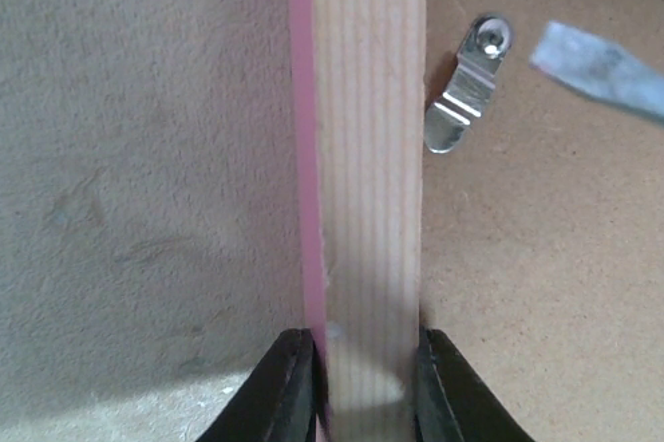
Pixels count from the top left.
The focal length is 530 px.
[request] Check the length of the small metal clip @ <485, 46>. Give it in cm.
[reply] 2.4 cm
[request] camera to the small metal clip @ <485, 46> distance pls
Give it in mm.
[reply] 83 mm
